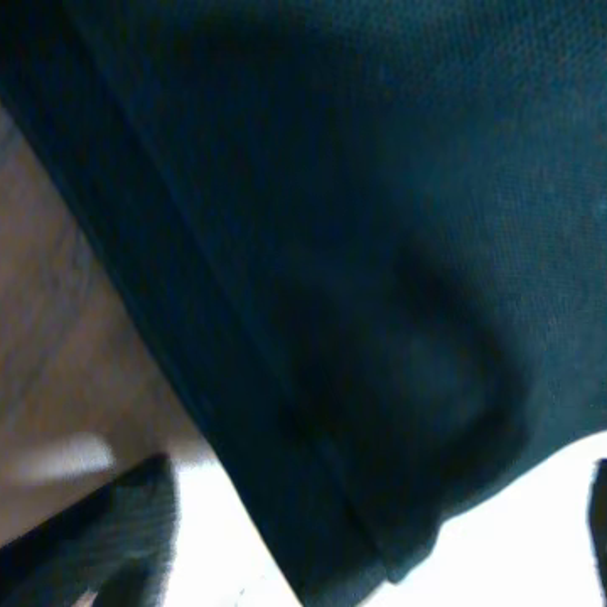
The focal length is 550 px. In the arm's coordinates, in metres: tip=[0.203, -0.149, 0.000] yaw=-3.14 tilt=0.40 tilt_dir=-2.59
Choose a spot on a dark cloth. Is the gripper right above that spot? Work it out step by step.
Dark cloth: pixel (489, 228)
Where the gripper would land: (362, 473)
Gap right in the image ~ 0.021 m
Gap up in the image ~ 0.047 m
Image right, in the arm's axes = (cos(yaw), sin(yaw)) = (cos(-3.14), sin(-3.14)) = (-1.000, -0.002)
Image up, in the arm's axes = (-sin(yaw), cos(yaw)) = (0.002, -1.000)
Move = gap right * image right + gap up * image up = 0.021 * (-1.000, -0.002) + 0.047 * (0.002, -1.000) = (-0.021, -0.047) m
Goal = tip + move = (0.203, -0.149) + (-0.021, -0.047) = (0.182, -0.196) m
Length of the move = sqrt((-0.021)**2 + (-0.047)**2) = 0.051 m
Lined up (within 0.02 m)? 0.051 >= 0.02, so no
